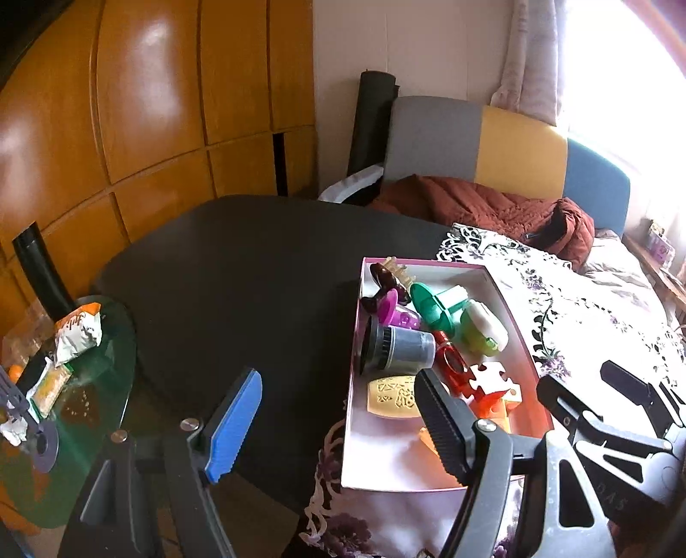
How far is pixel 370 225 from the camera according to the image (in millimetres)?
520

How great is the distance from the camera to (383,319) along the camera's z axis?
264 millimetres

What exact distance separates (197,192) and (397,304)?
0.848 m

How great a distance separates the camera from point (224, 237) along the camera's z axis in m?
0.509

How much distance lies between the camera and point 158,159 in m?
0.591

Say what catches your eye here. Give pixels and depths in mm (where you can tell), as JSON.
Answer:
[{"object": "dark desk", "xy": [240, 275], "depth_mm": 398}, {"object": "snack packet", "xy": [77, 331]}]

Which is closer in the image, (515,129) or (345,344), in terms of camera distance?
(345,344)

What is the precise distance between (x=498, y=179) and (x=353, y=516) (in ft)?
3.523

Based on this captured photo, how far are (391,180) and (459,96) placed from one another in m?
0.586

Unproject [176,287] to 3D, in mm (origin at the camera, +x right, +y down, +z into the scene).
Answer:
(-269, -20, 382)

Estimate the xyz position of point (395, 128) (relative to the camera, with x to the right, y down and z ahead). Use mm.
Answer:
(243, -709, 913)

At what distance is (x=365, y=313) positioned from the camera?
1.020ft

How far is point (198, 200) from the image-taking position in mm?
805

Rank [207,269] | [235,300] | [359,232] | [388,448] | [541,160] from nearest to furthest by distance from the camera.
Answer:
1. [388,448]
2. [235,300]
3. [207,269]
4. [359,232]
5. [541,160]

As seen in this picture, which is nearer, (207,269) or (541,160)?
(207,269)

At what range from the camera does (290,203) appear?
639mm

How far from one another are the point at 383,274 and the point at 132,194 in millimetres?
757

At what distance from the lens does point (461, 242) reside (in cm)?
45.8
